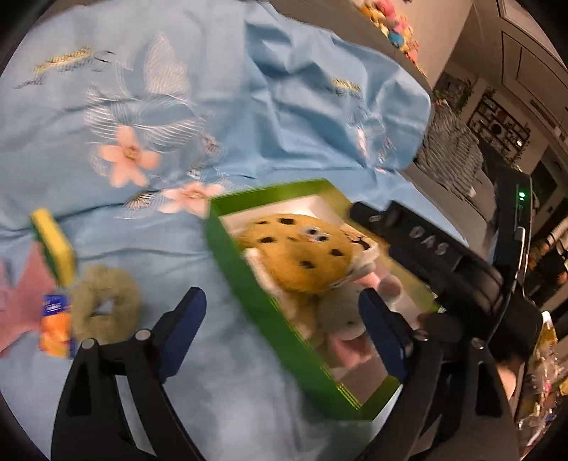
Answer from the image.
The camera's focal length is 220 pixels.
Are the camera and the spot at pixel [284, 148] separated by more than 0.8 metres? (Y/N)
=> N
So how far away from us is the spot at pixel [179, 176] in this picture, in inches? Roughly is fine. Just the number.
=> 12
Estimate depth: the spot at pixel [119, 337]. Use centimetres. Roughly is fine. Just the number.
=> 15
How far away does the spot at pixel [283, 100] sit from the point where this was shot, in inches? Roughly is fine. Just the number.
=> 15
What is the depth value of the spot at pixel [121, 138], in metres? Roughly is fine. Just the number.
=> 0.21
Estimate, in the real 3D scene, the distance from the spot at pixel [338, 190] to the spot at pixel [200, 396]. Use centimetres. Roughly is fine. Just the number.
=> 33
